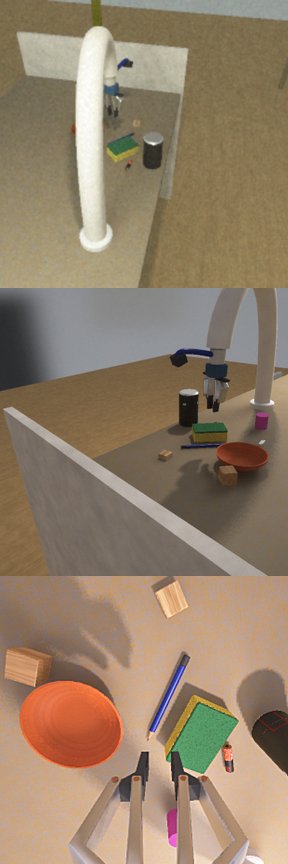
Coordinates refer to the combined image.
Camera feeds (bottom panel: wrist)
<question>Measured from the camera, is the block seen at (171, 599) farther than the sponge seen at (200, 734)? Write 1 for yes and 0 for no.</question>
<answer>0</answer>
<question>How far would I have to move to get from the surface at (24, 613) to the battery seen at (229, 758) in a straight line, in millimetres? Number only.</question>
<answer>347</answer>
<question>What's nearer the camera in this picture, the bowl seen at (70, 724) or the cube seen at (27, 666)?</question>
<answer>cube</answer>
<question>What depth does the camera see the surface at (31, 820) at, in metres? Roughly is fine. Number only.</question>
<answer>0.39</answer>
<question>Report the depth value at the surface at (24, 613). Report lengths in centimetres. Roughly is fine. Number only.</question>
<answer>24</answer>
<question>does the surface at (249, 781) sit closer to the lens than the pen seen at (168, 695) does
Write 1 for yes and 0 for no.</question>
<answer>0</answer>
